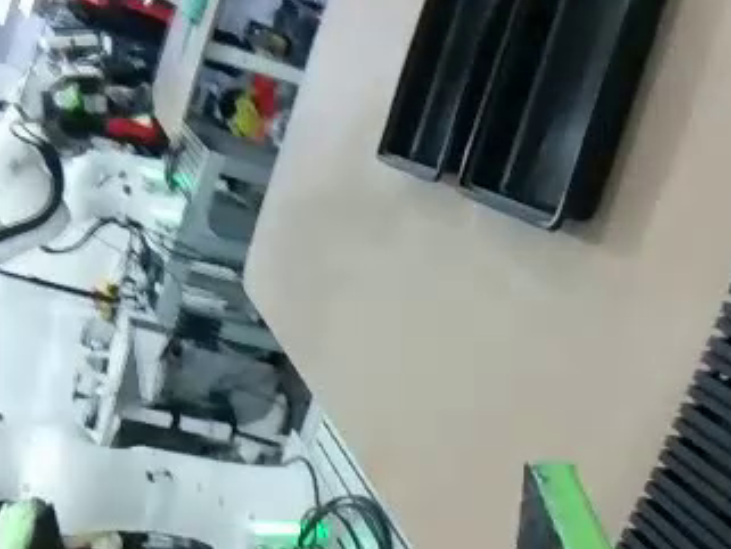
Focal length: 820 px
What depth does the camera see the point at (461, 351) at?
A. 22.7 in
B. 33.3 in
A. 22.7 in
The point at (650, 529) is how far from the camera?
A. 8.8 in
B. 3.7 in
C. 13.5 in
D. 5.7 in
C. 13.5 in
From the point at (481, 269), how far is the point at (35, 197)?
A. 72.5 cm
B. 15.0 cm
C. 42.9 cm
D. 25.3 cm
A. 72.5 cm
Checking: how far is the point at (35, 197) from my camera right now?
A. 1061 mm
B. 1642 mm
A. 1061 mm
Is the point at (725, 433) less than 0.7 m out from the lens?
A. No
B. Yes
B. Yes
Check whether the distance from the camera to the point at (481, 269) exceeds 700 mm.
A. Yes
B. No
B. No
